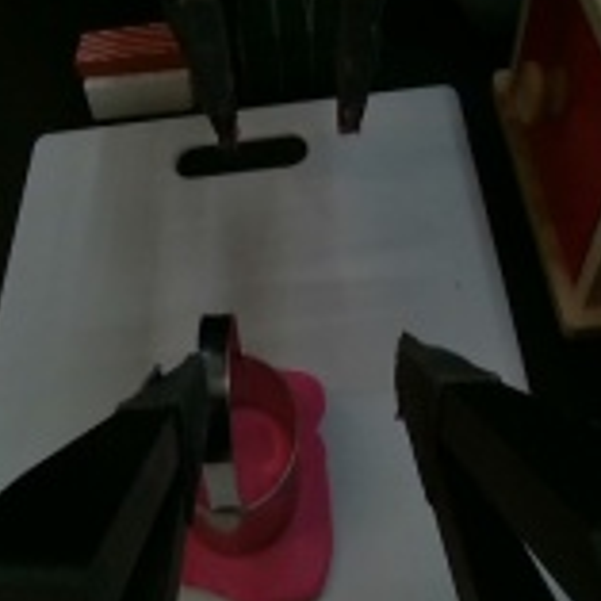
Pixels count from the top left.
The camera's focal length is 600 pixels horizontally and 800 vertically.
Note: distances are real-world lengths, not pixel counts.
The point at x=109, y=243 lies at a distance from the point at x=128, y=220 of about 1.7 cm.
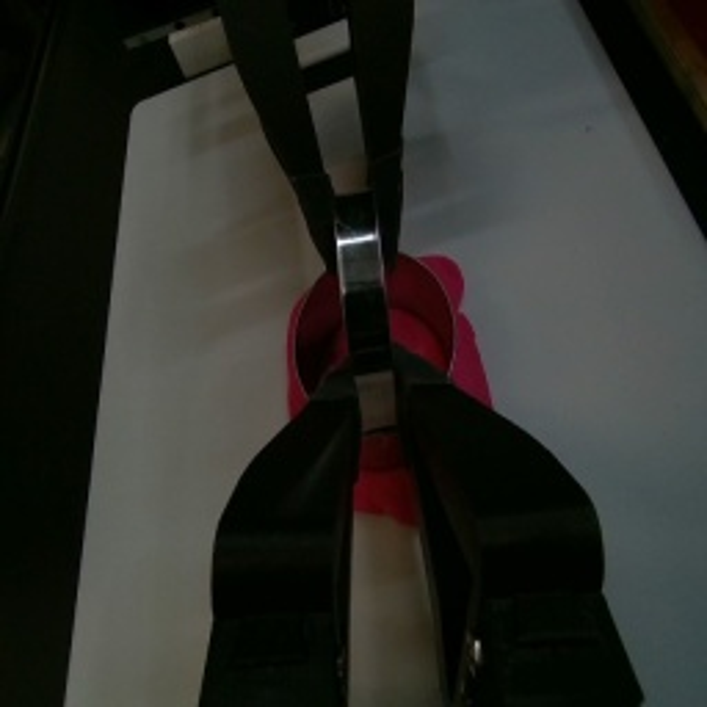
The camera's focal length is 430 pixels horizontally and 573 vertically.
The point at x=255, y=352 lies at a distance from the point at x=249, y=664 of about 18.2 cm.
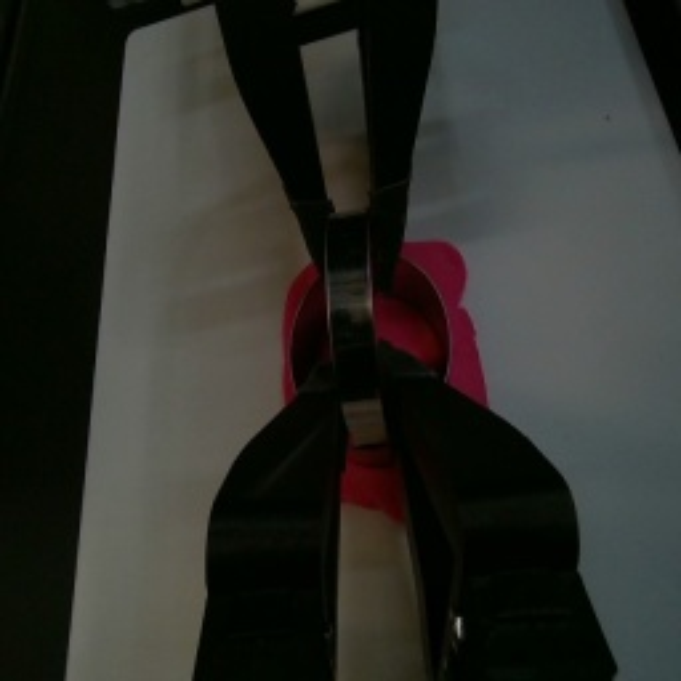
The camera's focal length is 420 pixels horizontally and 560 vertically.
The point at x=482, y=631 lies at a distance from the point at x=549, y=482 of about 2.3 cm.
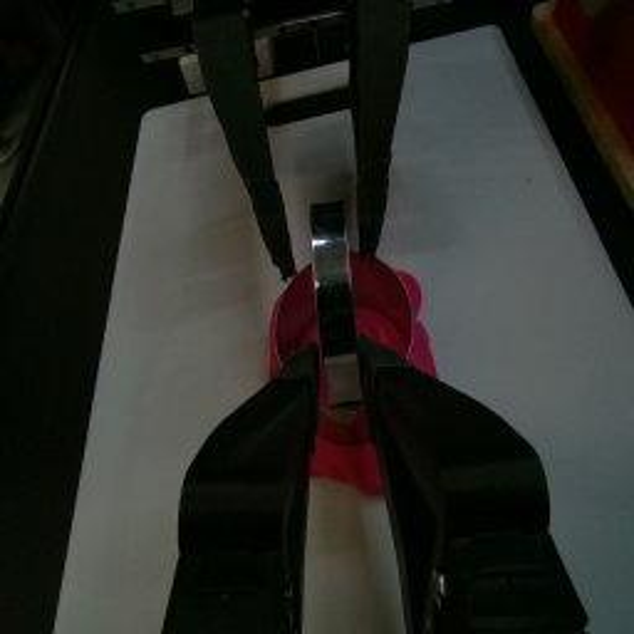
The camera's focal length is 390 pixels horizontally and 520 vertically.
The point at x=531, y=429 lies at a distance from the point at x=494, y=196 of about 11.1 cm.
